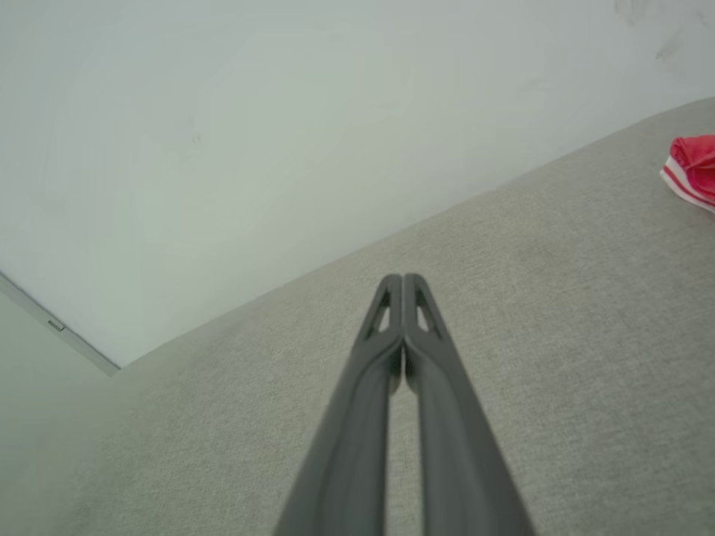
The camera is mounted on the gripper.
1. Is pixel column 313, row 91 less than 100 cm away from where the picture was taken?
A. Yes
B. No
A. Yes
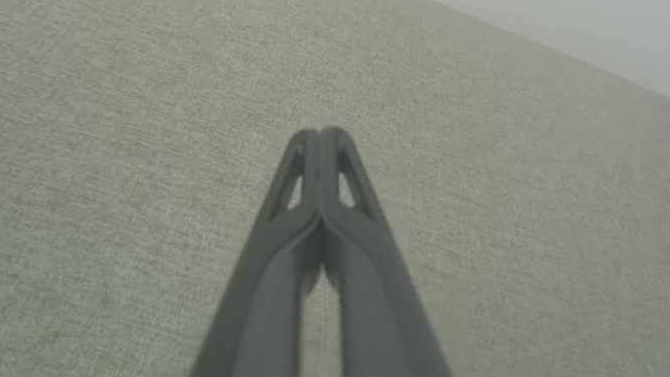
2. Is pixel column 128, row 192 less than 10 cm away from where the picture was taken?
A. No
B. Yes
A. No
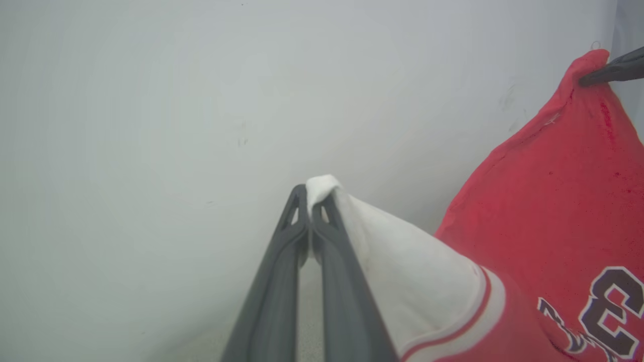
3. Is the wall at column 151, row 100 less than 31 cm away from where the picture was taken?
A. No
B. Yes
A. No
